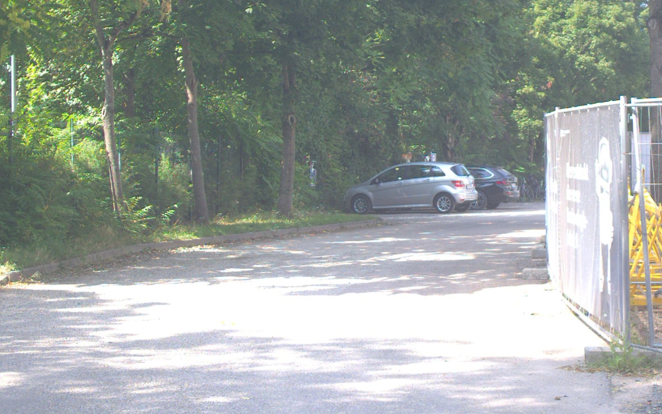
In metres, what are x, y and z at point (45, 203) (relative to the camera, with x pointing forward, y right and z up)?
(20.55, -4.07, 0.06)

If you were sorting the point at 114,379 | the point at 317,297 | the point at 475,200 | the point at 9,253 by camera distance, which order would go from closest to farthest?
the point at 114,379 → the point at 317,297 → the point at 9,253 → the point at 475,200

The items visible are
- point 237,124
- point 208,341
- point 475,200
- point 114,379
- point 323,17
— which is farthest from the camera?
point 475,200

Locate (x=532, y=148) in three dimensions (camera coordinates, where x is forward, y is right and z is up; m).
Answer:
(68.53, 9.62, 2.75)

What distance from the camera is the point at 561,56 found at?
65045 mm

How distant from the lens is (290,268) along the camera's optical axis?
20.1 metres

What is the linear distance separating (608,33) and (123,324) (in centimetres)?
5510

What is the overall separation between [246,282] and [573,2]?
52.3 m

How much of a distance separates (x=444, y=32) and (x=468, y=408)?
2514 cm

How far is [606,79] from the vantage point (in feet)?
218

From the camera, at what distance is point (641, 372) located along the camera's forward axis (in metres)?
10.3

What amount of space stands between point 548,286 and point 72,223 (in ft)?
25.2

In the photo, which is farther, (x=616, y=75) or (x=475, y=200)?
(x=616, y=75)

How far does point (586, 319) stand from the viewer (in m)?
13.9

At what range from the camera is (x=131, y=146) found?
25994 mm

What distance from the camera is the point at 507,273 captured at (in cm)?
1873

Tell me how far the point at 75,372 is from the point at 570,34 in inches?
2308

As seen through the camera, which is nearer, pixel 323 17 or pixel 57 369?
pixel 57 369

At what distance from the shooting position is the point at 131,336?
12.9 meters

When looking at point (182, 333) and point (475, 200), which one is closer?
point (182, 333)

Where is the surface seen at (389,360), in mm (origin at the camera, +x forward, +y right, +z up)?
(11322, 458, -1195)

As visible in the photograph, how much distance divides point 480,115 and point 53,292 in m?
35.7

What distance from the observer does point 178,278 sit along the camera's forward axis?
18569 mm
